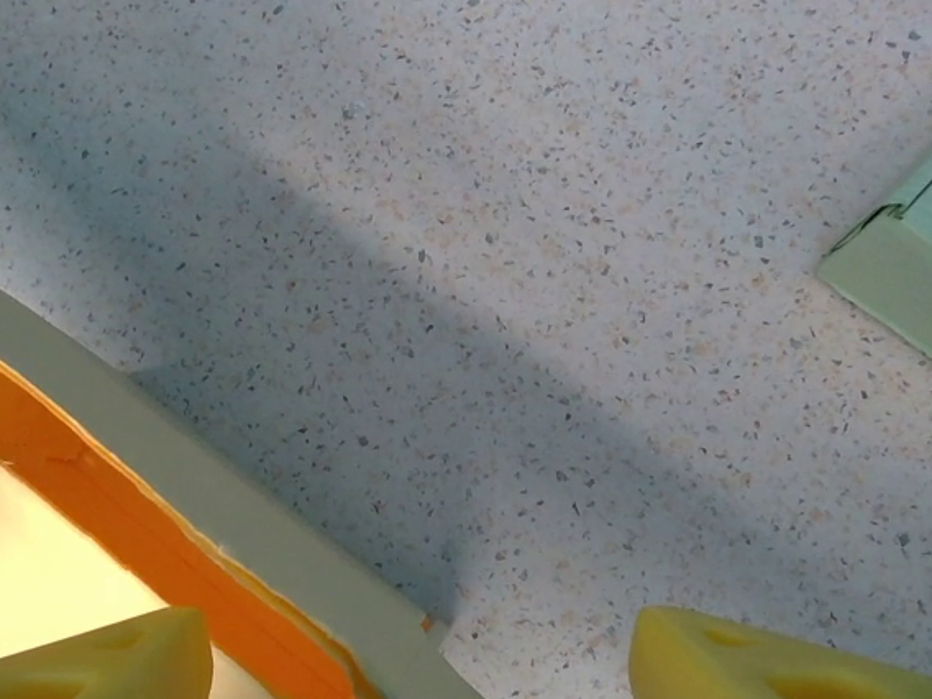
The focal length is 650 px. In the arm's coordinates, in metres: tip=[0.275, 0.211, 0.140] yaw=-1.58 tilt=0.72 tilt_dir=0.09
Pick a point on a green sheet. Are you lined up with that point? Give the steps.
Green sheet: pixel (886, 271)
Going straight down, the gripper lands at: (451, 598)
Error right in the picture ≈ 0.143 m
Error up in the picture ≈ 0.099 m
Picture right, in the arm's axes = (cos(yaw), sin(yaw)) = (cos(-1.58), sin(-1.58)) = (-0.009, -1.000)
Picture up, in the arm's axes = (-sin(yaw), cos(yaw)) = (1.000, -0.009)
Move = error right * picture right + error up * picture up = 0.143 * (-0.009, -1.000) + 0.099 * (1.000, -0.009) = (0.098, -0.144) m
New position = tip + move = (0.275, 0.211) + (0.098, -0.144) = (0.373, 0.067) m
Distance to move = sqrt(0.098^2 + (-0.144)^2) = 0.174 m
Lined up (within 0.02 m)? 0.174 >= 0.02, so no
